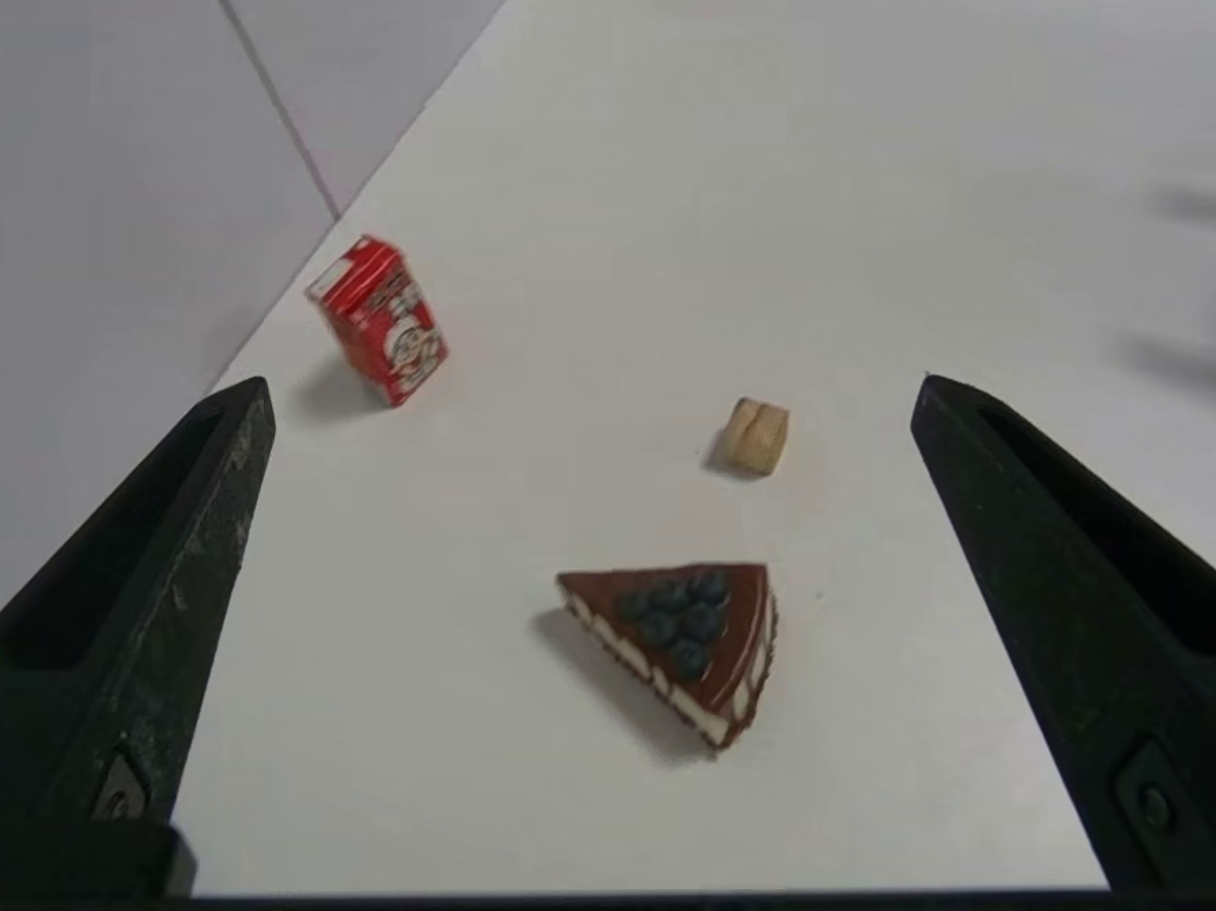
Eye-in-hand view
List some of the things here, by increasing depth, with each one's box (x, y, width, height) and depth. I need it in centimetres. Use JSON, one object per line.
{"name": "chocolate cake slice", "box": [558, 564, 219, 185], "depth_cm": 35.3}
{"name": "small wooden block", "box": [718, 398, 71, 78], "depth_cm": 41.9}
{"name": "red carton", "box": [307, 237, 140, 170], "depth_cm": 46.7}

